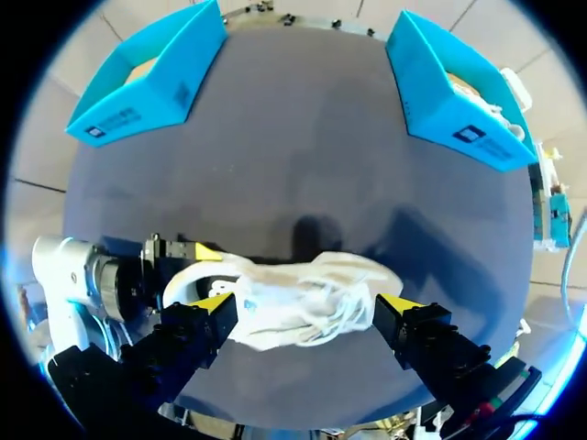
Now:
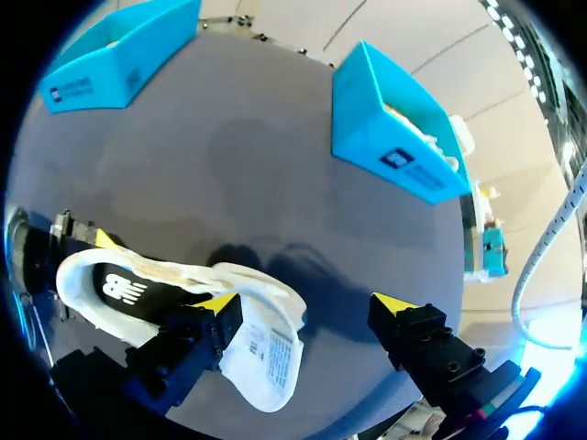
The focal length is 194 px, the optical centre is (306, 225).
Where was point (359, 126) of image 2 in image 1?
[430, 106]
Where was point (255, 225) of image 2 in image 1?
[348, 213]
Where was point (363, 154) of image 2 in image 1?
[437, 131]
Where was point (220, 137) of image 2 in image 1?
[297, 132]
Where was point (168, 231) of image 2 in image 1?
[264, 230]
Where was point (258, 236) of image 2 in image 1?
[352, 224]
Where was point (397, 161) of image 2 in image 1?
[470, 136]
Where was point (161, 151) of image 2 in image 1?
[240, 155]
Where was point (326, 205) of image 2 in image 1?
[410, 187]
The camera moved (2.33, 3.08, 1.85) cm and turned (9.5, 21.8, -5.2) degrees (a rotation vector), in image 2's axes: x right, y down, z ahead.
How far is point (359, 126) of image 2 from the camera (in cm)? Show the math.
Match in image 1: (430, 106)
Lens distortion: too large to triangulate
Estimated depth ≈ 26.7 cm
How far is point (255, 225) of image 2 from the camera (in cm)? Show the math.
Match in image 1: (348, 213)
Lens distortion: small
With the camera's turn undone = (348, 213) rotated by (-9.5, -21.8, 5.2) degrees = (273, 246)
Disparity in y = 246 - 225 = 21 px
Pixels from centre = 246 - 225 = 21 px
Depth = (focal length * move down - pixels from centre * move ahead) / disparity = (194 * 3.08 - 21 * 1.85) / 21 = (597.52 - 38.85) / 21 = 558.67 / 21 = 26.6 cm
